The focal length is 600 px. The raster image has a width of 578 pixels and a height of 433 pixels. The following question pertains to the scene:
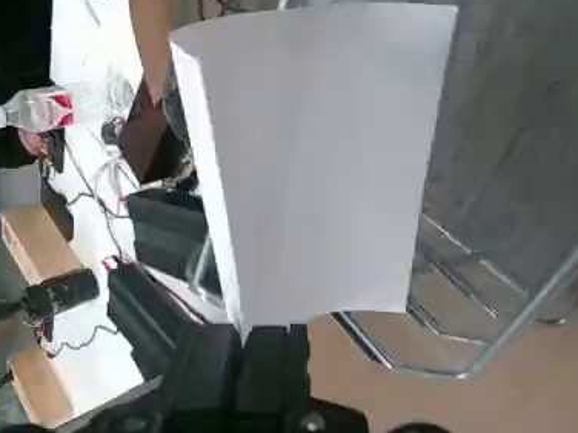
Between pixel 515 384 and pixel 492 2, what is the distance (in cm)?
39.1

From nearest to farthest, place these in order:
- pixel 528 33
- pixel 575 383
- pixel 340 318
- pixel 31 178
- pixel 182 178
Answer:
pixel 528 33
pixel 340 318
pixel 575 383
pixel 182 178
pixel 31 178

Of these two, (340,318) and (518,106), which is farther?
(340,318)

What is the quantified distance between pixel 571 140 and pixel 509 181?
4.3 centimetres

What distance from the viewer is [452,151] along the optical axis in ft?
1.172

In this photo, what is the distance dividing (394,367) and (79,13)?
2.931 feet

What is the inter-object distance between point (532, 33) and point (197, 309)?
2.615ft

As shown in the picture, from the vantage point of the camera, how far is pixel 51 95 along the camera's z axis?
881mm

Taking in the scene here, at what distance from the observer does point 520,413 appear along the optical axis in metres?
0.576

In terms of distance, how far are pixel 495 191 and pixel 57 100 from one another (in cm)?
73.6

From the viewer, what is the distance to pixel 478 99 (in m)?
0.334

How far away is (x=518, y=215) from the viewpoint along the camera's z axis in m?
0.339

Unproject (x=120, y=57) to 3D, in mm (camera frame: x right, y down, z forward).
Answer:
(-280, -265, 968)

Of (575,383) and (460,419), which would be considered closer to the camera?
(575,383)

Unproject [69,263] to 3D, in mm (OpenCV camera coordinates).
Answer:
(-493, 104, 1340)

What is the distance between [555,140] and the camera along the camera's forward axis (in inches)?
12.22

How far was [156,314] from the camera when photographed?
3.341ft

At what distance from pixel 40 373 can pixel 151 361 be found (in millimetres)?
864

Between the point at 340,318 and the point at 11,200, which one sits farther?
the point at 11,200

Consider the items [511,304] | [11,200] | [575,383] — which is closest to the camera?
[511,304]

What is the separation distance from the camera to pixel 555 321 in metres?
0.468

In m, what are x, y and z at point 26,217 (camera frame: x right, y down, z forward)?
(-0.625, 0.001, 1.410)

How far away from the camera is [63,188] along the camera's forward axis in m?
1.320
